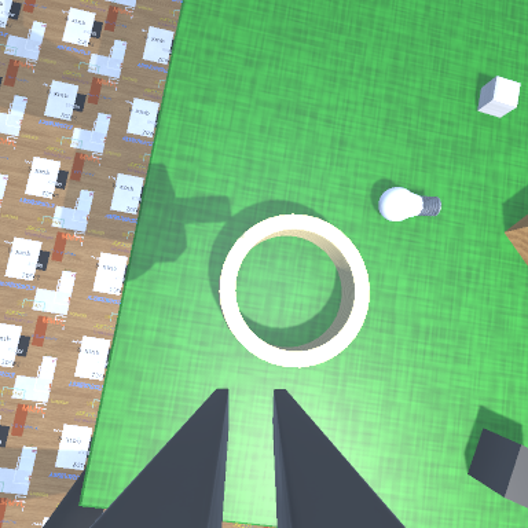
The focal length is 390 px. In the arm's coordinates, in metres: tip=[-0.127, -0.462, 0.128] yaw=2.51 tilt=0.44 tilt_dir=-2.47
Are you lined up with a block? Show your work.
Block: at (517, 472)
Where the gripper would land: (227, 355)
Gap right in the picture ~ 0.177 m
Gap up in the picture ~ -0.065 m
Picture right, in the arm's axes = (cos(yaw), sin(yaw)) = (cos(2.51), sin(2.51)) = (-0.807, 0.590)
Picture up, in the arm's axes = (-sin(yaw), cos(yaw)) = (-0.590, -0.807)
Move = gap right * picture right + gap up * picture up = 0.177 * (-0.807, 0.590) + (-0.065) * (-0.590, -0.807) = (-0.104, 0.157) m
New position = tip + move = (-0.127, -0.462) + (-0.104, 0.157) = (-0.231, -0.305) m
Length of the move = sqrt((-0.104)**2 + 0.157**2) = 0.188 m
Lined up (within 0.02 m)? 0.188 >= 0.02, so no
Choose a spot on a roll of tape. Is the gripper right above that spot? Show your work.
Roll of tape: at (349, 292)
Where the gripper would land: (227, 355)
Gap right in the picture ~ 0.079 m
Gap up in the picture ~ 0.043 m
Picture right, in the arm's axes = (cos(yaw), sin(yaw)) = (cos(2.51), sin(2.51)) = (-0.807, 0.590)
Picture up, in the arm's axes = (-sin(yaw), cos(yaw)) = (-0.590, -0.807)
Move = gap right * picture right + gap up * picture up = 0.079 * (-0.807, 0.590) + 0.043 * (-0.590, -0.807) = (-0.089, 0.012) m
New position = tip + move = (-0.127, -0.462) + (-0.089, 0.012) = (-0.216, -0.450) m
Length of the move = sqrt((-0.089)**2 + 0.012**2) = 0.090 m
Lined up (within 0.02 m)? 0.090 >= 0.02, so no
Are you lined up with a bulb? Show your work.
Bulb: at (407, 204)
Where the gripper would land: (227, 355)
Gap right in the picture ~ 0.117 m
Gap up in the picture ~ 0.101 m
Picture right, in the arm's axes = (cos(yaw), sin(yaw)) = (cos(2.51), sin(2.51)) = (-0.807, 0.590)
Picture up, in the arm's axes = (-sin(yaw), cos(yaw)) = (-0.590, -0.807)
Move = gap right * picture right + gap up * picture up = 0.117 * (-0.807, 0.590) + 0.101 * (-0.590, -0.807) = (-0.154, -0.012) m
New position = tip + move = (-0.127, -0.462) + (-0.154, -0.012) = (-0.281, -0.474) m
Length of the move = sqrt((-0.154)**2 + (-0.012)**2) = 0.154 m
Lined up (within 0.02 m)? 0.154 >= 0.02, so no
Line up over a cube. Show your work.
Cube: at (499, 96)
Where the gripper would land: (227, 355)
Gap right in the picture ~ 0.191 m
Gap up in the picture ~ 0.184 m
Picture right, in the arm's axes = (cos(yaw), sin(yaw)) = (cos(2.51), sin(2.51)) = (-0.807, 0.590)
Picture up, in the arm's axes = (-sin(yaw), cos(yaw)) = (-0.590, -0.807)
Move = gap right * picture right + gap up * picture up = 0.191 * (-0.807, 0.590) + 0.184 * (-0.590, -0.807) = (-0.263, -0.036) m
New position = tip + move = (-0.127, -0.462) + (-0.263, -0.036) = (-0.390, -0.498) m
Length of the move = sqrt((-0.263)**2 + (-0.036)**2) = 0.265 m
Lined up to begin with (within 0.02 m)? 0.265 >= 0.02, so no
